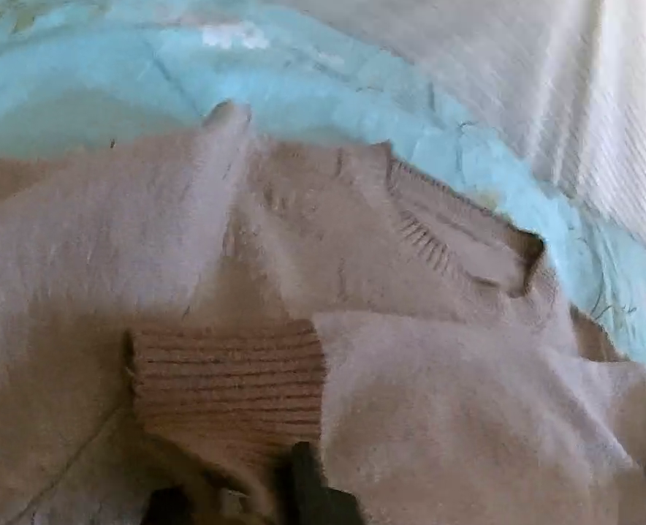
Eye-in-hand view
<question>In three-dimensional space, how far apart are point x=217, y=96 and point x=215, y=36 (cm)?</question>
<answer>Approximately 7 cm.</answer>
<question>Which is more close to camera, point x=189, y=414 or point x=418, y=200?</question>
<answer>I'd say point x=189, y=414.</answer>
<question>distance camera point x=215, y=36
Measure in cm.</question>
<answer>The camera is 25 cm from point x=215, y=36.</answer>
